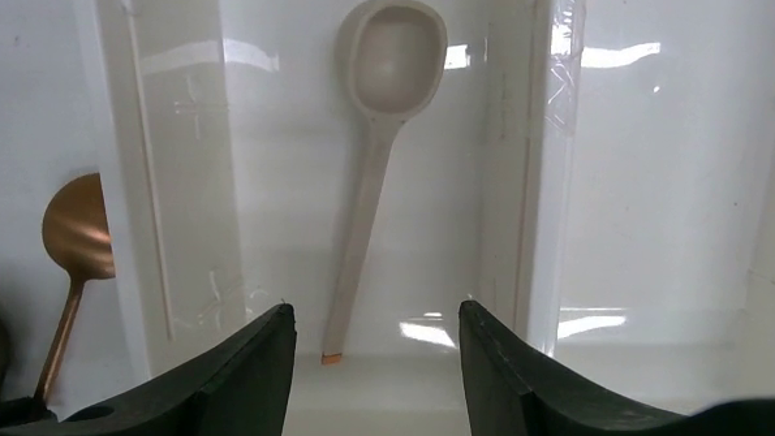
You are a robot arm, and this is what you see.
How far in the gripper's pointing direction does the copper bowl seen at (80, 237) lie beyond the fingertips? I need it in centimetres. Leave out the unit. -> 7.6
How far should you strafe to line up with the copper bowl seen at (80, 237)? I need it in centimetres. Leave out the unit. Count right as positive. -> -14.1
